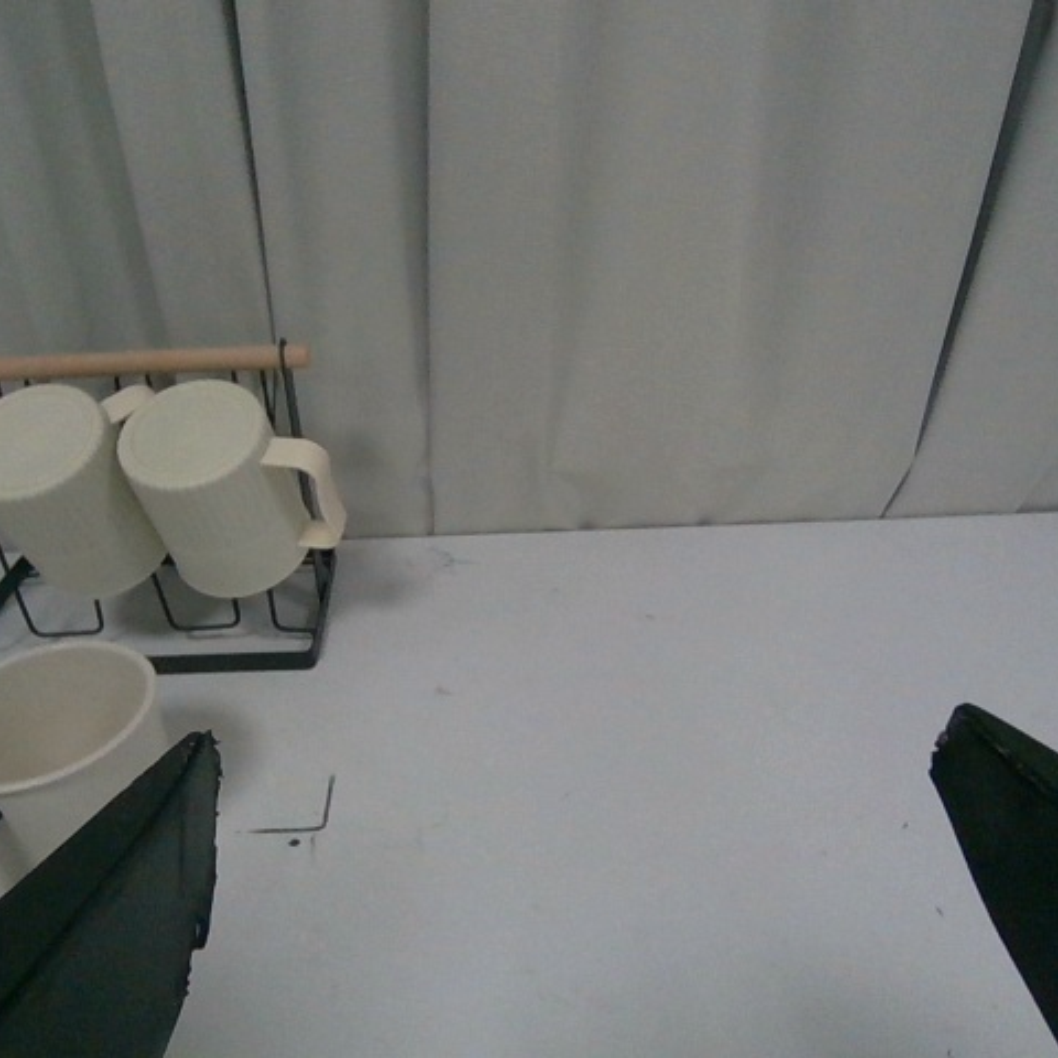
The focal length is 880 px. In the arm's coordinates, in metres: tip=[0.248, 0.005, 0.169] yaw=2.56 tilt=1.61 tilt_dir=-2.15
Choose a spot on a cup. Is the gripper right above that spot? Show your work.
Cup: at (38, 737)
Spot straight below the gripper: below the image
Gap right in the image: about -0.219 m
Gap up in the image: about 0.240 m
Image right, in the arm's axes = (cos(yaw), sin(yaw)) = (cos(2.56), sin(2.56)) = (-0.836, 0.549)
Image up, in the arm's axes = (-sin(yaw), cos(yaw)) = (-0.549, -0.836)
Move = gap right * image right + gap up * image up = -0.219 * (-0.836, 0.549) + 0.240 * (-0.549, -0.836) = (0.051, -0.321) m
New position = tip + move = (0.248, 0.005) + (0.051, -0.321) = (0.299, -0.316) m
Distance to move = sqrt(0.051^2 + (-0.321)^2) = 0.325 m
Lined up (within 0.02 m)? 0.325 >= 0.02, so no
